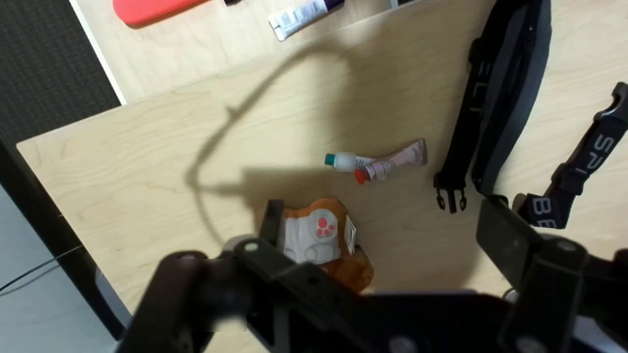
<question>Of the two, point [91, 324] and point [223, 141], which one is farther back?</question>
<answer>Point [91, 324].</answer>
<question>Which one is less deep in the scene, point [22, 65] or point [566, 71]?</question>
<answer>Point [566, 71].</answer>
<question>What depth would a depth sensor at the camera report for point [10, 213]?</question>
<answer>Approximately 119.1 cm.</answer>
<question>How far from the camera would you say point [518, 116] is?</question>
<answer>Approximately 33.1 cm.</answer>
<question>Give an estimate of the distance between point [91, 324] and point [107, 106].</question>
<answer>Approximately 83.4 cm.</answer>
